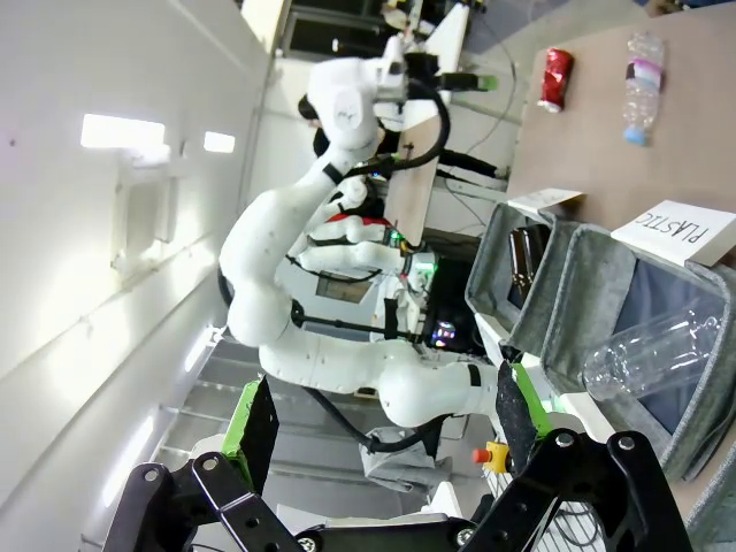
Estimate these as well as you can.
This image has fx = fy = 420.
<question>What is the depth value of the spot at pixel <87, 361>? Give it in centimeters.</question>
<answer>209</answer>
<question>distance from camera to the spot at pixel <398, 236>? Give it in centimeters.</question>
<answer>219</answer>
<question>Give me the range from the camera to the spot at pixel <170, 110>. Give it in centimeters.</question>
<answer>275</answer>
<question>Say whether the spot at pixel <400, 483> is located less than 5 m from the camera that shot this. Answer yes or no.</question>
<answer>Yes</answer>
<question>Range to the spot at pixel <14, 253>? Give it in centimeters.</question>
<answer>138</answer>
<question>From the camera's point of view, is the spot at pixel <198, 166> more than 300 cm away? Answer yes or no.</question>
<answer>Yes</answer>
